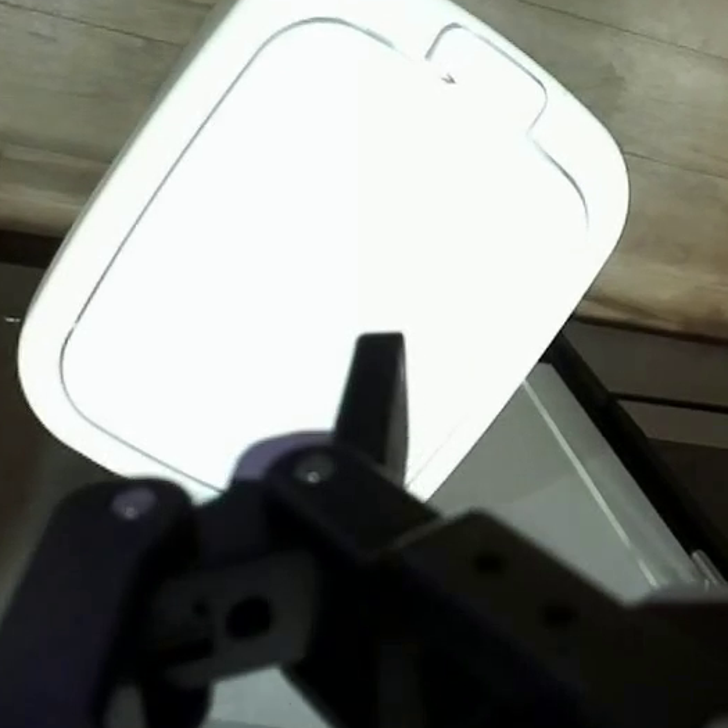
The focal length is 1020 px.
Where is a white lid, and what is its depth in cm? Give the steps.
Pixel: (364, 185)
Edge pixels: (134, 139), (511, 392)
Size in pixels = sqrt((511 - 134)^2 + (392 - 139)^2) = 454 px
Actual size: about 31.4 cm
Distance = focal length * actual size / size in pixels = 1020 * 31.4 / 454 = 70.5 cm
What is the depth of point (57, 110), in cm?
115.3
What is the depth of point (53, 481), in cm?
81.5
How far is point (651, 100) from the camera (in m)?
1.335
